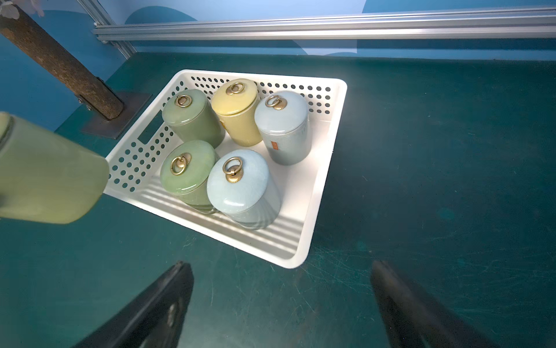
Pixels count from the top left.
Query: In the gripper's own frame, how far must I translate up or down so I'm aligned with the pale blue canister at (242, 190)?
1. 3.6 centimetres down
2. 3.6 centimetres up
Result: 1
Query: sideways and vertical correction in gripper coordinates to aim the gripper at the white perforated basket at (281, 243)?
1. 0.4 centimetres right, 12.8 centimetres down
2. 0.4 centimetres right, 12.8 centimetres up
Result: 1
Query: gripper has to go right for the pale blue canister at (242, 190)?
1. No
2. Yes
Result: 1
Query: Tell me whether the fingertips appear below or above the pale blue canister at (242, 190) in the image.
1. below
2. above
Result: 1
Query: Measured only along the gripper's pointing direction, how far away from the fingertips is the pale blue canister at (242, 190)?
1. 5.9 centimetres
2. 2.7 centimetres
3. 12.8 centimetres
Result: 3
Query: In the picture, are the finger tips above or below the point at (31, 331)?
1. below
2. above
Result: 2
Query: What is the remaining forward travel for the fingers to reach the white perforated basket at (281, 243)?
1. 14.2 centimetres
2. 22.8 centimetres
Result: 1
